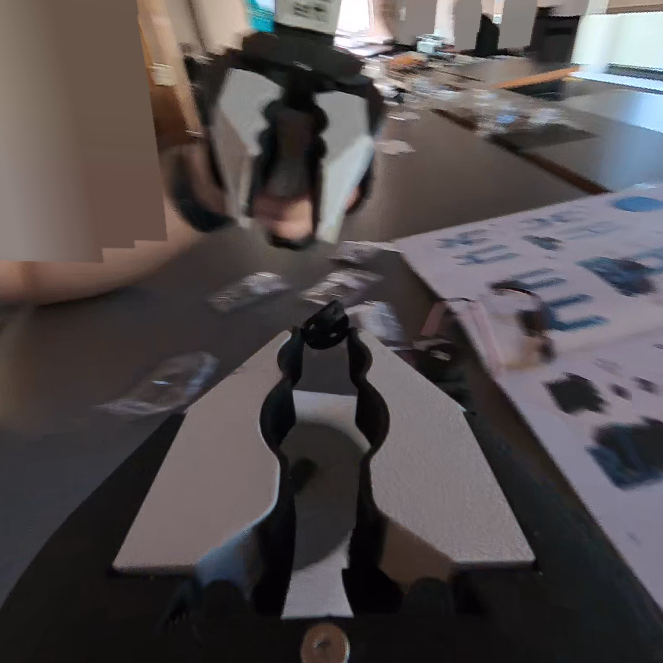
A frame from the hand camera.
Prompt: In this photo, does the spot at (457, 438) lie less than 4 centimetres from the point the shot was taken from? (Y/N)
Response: N

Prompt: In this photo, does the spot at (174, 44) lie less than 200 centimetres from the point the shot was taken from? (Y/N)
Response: N

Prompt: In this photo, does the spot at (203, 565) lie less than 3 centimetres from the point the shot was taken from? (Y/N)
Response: N

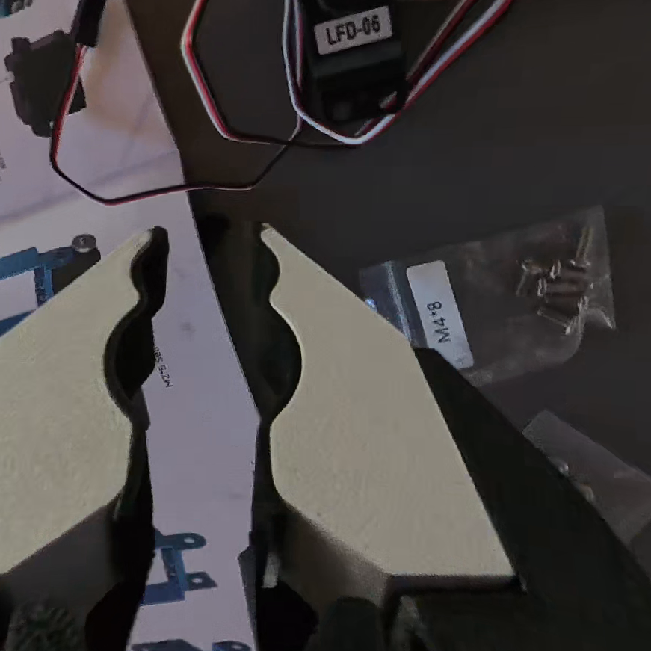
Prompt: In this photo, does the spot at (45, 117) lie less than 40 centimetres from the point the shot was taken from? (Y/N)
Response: Y

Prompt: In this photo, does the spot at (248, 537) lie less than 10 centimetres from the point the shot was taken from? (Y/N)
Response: N

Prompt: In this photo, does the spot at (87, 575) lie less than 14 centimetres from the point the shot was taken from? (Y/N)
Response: Y

